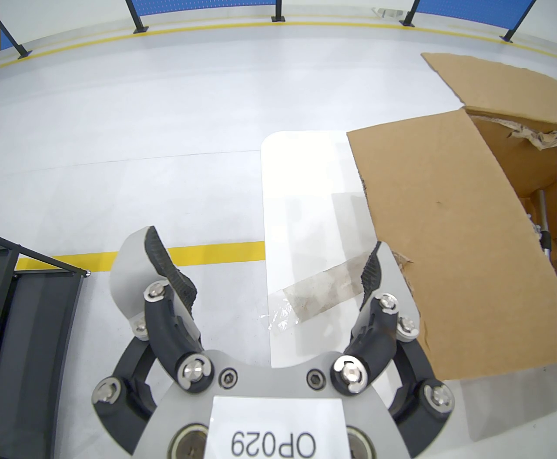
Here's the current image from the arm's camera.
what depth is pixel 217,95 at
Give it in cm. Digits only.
146.4

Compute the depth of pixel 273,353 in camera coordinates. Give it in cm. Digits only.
24.2

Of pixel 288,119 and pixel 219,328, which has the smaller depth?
pixel 219,328

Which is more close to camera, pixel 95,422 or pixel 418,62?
pixel 95,422

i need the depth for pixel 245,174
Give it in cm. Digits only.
116.4

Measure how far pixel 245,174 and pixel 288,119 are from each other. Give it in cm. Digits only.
52.7

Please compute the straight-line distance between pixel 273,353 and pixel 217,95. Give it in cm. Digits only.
171.2

